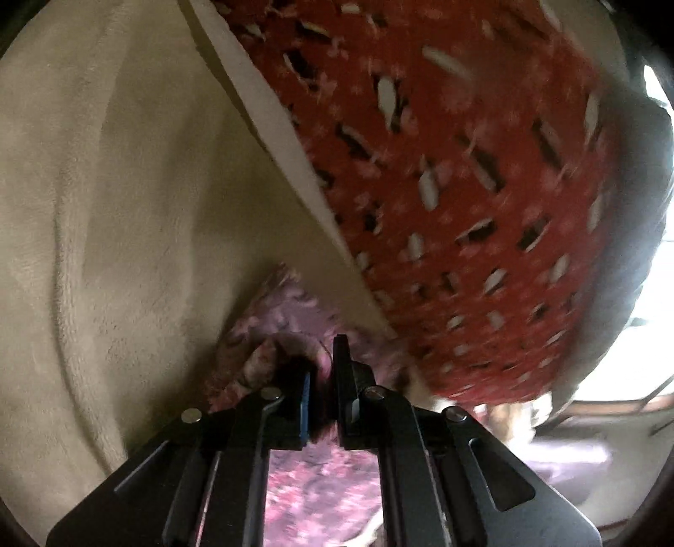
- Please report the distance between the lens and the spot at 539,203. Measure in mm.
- 159 millimetres
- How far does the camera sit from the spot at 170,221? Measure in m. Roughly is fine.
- 0.11 metres
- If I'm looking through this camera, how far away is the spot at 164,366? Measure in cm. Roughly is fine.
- 10 centimetres
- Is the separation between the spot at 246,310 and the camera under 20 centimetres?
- yes
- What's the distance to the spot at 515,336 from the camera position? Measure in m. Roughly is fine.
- 0.31 metres
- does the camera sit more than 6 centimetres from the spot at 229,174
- yes
